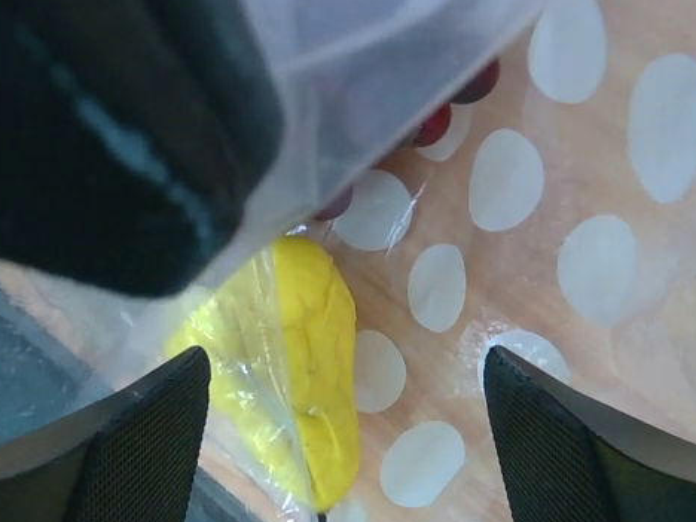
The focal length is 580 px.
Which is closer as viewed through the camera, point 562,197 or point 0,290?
point 562,197

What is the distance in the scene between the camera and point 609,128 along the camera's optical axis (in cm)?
19.5

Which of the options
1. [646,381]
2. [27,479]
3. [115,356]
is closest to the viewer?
[27,479]

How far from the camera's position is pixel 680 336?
7.41 inches

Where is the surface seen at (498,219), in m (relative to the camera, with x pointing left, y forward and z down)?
(-0.053, 0.203, -0.015)

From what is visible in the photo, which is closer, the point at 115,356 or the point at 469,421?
the point at 469,421

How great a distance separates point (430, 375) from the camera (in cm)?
20.8

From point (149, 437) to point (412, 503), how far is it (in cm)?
13.3

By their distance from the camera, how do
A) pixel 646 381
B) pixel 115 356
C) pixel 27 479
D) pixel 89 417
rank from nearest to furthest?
1. pixel 27 479
2. pixel 89 417
3. pixel 646 381
4. pixel 115 356

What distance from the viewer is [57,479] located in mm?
73

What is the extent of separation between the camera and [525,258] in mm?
201

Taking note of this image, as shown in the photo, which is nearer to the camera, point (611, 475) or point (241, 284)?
point (611, 475)

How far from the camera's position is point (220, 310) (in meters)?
0.199

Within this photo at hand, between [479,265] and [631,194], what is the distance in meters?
0.055

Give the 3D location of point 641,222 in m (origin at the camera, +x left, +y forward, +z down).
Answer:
(-0.098, 0.192, -0.013)

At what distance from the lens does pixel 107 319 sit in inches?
9.47

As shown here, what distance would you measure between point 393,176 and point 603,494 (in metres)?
0.149

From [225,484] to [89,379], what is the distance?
0.073 m

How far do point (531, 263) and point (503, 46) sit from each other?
77 mm

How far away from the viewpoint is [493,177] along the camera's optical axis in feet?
0.670

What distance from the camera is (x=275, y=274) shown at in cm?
19.1

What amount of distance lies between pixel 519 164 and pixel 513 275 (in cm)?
3.9

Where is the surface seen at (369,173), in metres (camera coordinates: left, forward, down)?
(-0.008, 0.216, -0.032)
